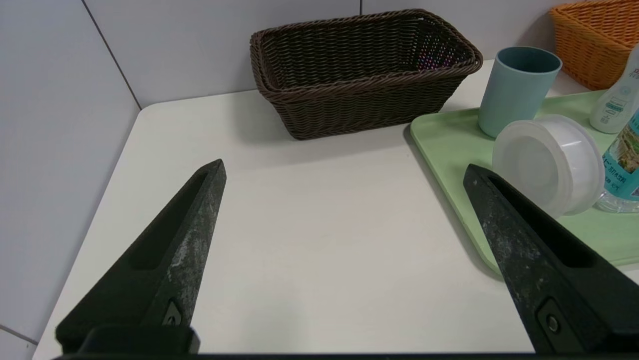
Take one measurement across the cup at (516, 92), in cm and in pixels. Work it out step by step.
Actual size ≈ 7.0 cm
Edges: (489, 78), (541, 105)
Size in pixels = sqrt((541 - 489)^2 + (105 - 78)^2) = 59 px
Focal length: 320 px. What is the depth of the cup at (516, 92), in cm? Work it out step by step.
Depth = focal length * actual size / size in pixels = 320 * 7.0 / 59 = 38.0 cm
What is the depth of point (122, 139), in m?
0.499
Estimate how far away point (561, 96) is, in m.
0.486
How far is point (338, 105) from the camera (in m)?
0.418
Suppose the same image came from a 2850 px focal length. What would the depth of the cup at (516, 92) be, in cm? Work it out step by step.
Depth = focal length * actual size / size in pixels = 2850 * 7.0 / 59 = 338.1 cm
